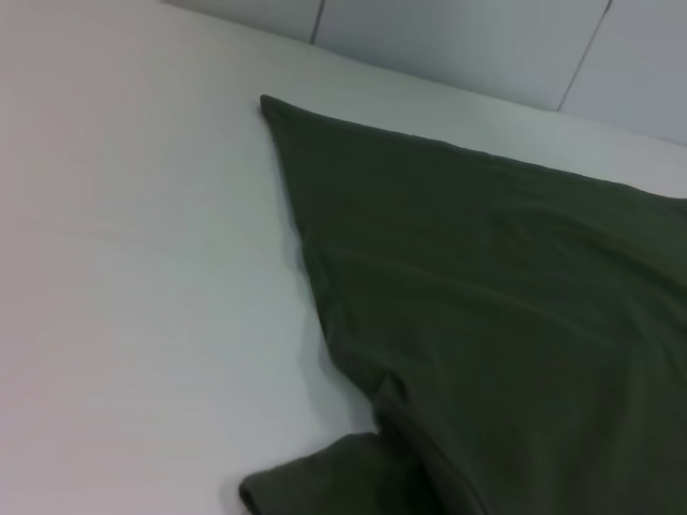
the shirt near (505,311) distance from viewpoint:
16 in
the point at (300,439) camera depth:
10 in
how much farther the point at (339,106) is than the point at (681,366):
11 in
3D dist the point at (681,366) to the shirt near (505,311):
5 in
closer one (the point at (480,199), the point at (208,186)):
the point at (208,186)
